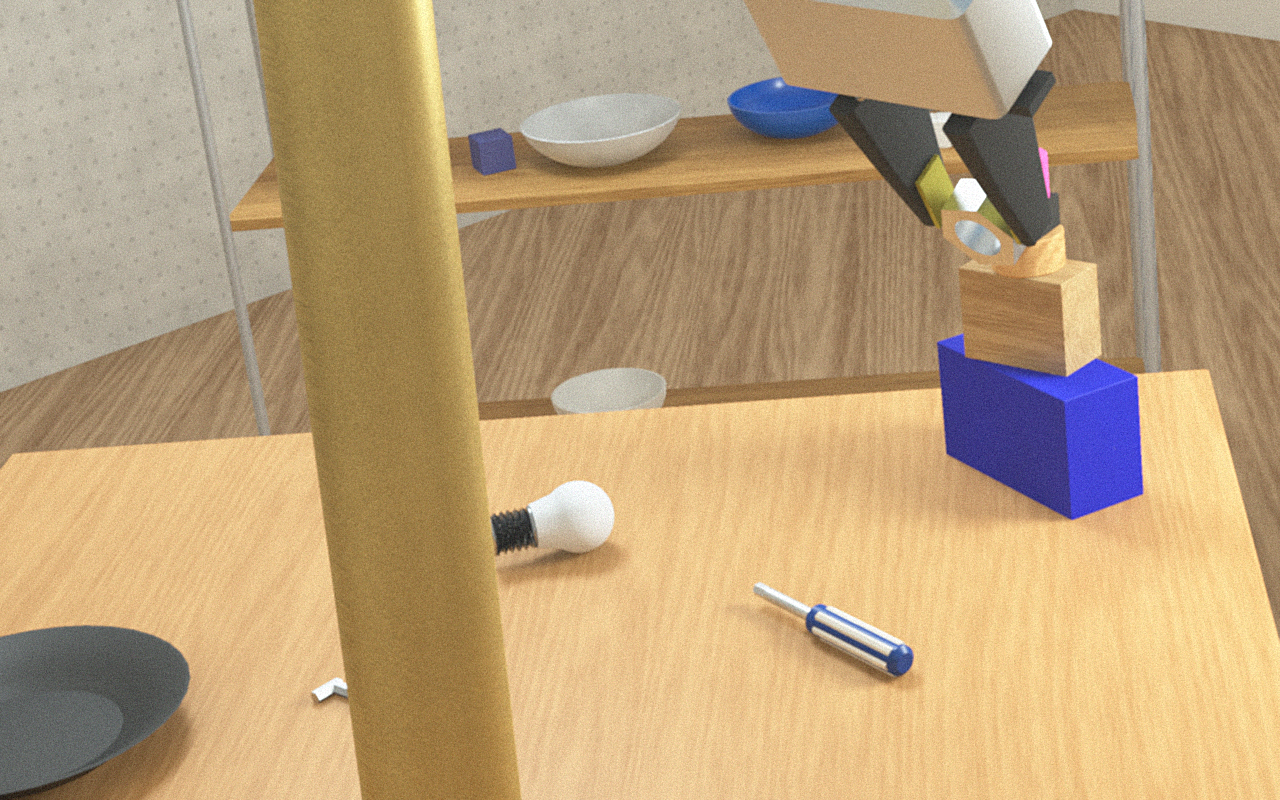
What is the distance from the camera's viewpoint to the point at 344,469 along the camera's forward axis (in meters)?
0.806

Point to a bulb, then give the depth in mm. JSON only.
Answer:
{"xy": [556, 521], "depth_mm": 1504}

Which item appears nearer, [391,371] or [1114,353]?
[391,371]

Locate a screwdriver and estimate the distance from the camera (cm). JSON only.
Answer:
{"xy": [846, 633], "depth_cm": 136.3}

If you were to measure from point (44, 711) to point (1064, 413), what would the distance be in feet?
1.920

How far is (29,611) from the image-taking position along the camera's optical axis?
154.2 centimetres

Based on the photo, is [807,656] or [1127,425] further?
[1127,425]

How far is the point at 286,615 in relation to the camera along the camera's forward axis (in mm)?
1496

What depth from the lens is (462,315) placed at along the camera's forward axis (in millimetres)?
805

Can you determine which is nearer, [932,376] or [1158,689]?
[1158,689]

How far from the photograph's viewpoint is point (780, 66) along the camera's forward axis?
996 millimetres

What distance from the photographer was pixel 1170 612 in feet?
4.506

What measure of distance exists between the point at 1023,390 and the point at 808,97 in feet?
4.025

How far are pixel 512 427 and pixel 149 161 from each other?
2.486 m

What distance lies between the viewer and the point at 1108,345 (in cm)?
364.7

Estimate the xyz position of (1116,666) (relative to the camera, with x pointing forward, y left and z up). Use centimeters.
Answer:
(132.8, -24.2, -13.6)

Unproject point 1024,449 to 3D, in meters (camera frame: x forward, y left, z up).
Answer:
(1.511, -0.223, -0.029)

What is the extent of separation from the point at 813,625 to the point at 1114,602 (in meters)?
0.161

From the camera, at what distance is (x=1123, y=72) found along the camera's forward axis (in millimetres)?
2658
